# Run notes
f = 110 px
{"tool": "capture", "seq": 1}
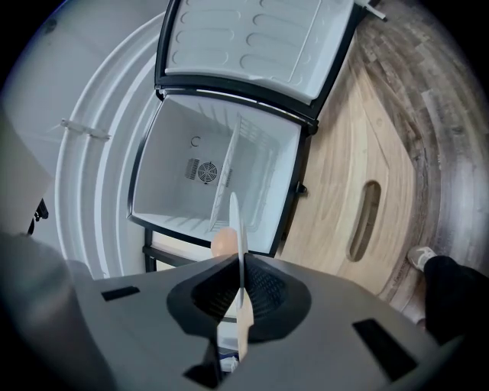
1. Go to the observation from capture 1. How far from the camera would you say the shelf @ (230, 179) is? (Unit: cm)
48.0
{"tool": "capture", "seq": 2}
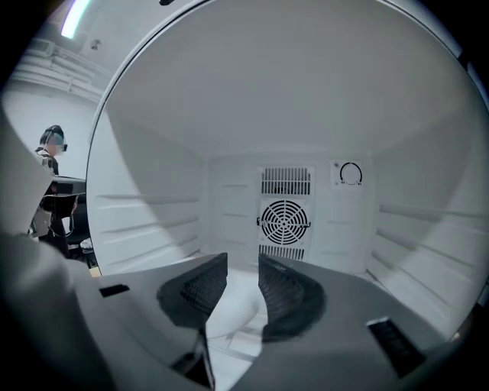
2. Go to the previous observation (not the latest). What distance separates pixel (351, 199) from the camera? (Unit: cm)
14.7
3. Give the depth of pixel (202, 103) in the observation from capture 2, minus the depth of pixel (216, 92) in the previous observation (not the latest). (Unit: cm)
-15.1
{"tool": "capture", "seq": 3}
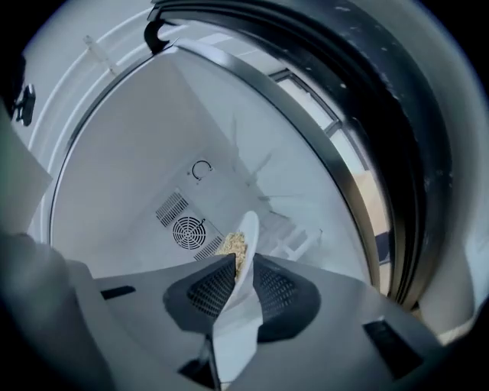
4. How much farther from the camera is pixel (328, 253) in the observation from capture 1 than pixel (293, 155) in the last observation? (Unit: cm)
9.6
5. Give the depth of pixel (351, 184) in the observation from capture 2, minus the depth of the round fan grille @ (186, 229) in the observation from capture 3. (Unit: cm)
-9.0
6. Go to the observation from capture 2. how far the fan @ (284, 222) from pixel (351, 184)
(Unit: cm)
14.0
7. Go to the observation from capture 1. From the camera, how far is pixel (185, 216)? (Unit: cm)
37.8
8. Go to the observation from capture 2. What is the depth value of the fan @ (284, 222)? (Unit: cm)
19.3
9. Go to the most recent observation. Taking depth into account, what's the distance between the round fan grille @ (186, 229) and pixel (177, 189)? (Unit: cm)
9.6
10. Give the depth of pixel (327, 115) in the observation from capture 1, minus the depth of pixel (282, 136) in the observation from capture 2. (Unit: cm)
7.5
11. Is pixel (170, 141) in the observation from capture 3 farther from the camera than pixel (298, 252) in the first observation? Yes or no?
No.
